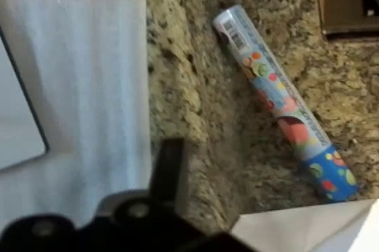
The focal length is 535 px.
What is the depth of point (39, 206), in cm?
55.9
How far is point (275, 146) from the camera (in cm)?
57.3
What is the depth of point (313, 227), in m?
0.507
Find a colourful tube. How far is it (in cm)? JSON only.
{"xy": [286, 103], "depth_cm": 54.0}
